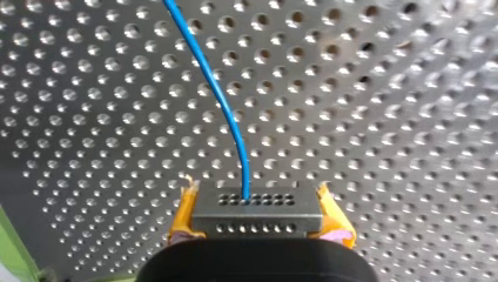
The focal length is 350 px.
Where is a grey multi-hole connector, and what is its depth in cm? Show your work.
Position in the image: (281, 212)
Edge pixels: (194, 209), (320, 209)
Apparent size = 320 - 194 = 126 px
Physical size ≈ 4.1 cm
Distance = focal length * physical size / apparent size = 350 * 4.1 / 126 = 11.4 cm
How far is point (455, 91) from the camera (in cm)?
21.0
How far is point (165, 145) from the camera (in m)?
0.266
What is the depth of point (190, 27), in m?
0.214
